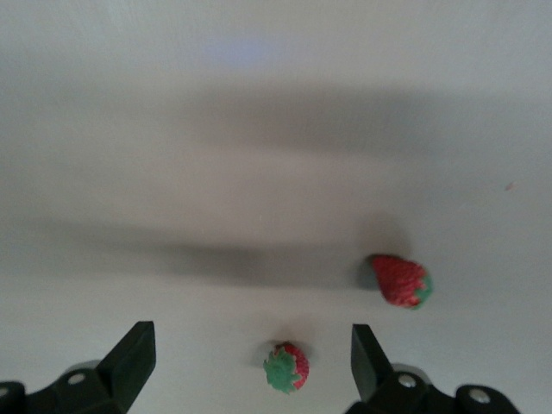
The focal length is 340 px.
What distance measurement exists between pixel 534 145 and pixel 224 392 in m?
0.287

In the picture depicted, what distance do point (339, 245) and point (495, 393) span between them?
0.433 ft

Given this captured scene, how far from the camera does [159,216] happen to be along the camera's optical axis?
0.675ft

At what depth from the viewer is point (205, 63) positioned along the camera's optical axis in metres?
0.171

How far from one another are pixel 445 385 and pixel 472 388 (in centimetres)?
23.3

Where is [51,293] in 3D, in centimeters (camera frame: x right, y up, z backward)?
(-15.5, -5.8, -22.5)

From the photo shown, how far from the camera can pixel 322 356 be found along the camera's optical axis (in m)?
0.265

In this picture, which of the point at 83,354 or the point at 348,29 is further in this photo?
the point at 83,354

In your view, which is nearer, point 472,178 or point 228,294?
point 472,178

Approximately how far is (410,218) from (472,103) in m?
0.076

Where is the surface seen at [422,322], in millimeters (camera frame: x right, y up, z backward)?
(111, -88, -256)

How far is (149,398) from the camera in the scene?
0.902 feet

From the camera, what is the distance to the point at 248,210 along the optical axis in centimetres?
20.7

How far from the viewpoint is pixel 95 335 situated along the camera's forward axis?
0.243m

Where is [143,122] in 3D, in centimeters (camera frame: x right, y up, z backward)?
(-7.3, 4.7, -18.1)

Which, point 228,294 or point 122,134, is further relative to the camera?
point 228,294

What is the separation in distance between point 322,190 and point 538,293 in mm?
192

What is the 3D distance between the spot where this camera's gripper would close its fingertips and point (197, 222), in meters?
0.078

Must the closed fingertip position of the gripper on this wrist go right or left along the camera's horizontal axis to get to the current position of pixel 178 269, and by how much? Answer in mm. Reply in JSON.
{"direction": "left", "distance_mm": 56}

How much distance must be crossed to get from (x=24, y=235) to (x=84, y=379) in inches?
5.69

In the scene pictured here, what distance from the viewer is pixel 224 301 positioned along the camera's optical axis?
237mm

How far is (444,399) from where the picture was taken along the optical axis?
10.2cm

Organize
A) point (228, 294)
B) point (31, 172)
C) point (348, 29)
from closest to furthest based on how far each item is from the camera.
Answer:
point (348, 29)
point (31, 172)
point (228, 294)

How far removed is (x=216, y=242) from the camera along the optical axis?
216 millimetres

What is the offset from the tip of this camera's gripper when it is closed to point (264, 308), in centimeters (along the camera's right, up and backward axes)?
(0.1, -1.2, -7.7)

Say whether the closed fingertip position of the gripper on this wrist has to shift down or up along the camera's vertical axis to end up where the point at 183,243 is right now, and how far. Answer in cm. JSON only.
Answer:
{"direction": "up", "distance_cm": 3.7}

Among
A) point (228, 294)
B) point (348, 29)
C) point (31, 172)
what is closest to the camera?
point (348, 29)
